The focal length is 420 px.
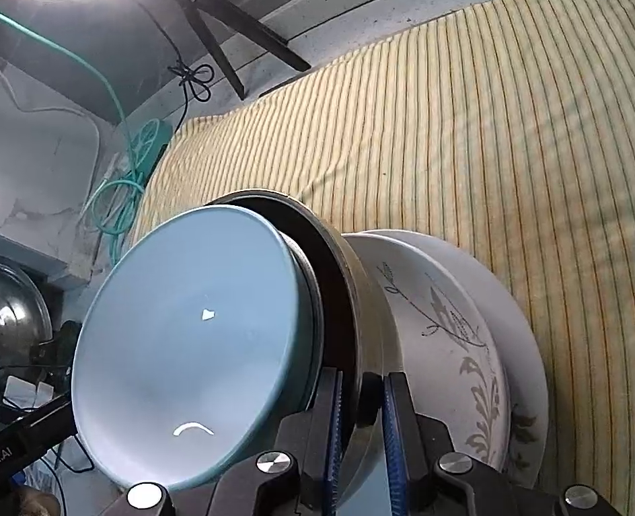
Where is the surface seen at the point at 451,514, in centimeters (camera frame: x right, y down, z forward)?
(2.4, 4.7, 6.3)

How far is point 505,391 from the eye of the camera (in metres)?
0.15

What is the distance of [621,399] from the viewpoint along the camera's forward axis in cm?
14.5

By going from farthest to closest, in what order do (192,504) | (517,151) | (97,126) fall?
(97,126) → (517,151) → (192,504)

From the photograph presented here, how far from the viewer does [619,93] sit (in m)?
0.19

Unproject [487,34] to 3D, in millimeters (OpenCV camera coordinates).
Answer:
(127, -176, 270)

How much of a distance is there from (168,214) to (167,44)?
0.29 meters

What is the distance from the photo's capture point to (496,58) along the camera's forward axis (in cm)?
25.7

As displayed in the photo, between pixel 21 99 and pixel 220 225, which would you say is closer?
pixel 220 225

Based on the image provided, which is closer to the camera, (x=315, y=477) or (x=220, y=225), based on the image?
(x=315, y=477)

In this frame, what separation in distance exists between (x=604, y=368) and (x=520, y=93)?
178mm

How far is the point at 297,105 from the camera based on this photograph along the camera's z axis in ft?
1.25

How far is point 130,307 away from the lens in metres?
0.16

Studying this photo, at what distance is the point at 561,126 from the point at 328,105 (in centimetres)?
20.2

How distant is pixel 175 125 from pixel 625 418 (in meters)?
0.69

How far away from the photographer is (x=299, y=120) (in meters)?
0.37

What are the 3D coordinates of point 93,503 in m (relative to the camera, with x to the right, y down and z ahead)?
(-0.320, 0.331, 0.440)

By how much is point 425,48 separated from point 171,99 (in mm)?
487

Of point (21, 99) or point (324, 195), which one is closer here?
point (324, 195)

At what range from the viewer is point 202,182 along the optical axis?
0.44 m

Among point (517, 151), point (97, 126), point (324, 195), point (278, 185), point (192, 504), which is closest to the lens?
point (192, 504)

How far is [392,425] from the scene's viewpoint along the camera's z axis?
0.293 ft

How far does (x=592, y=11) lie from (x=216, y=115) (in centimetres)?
44.9
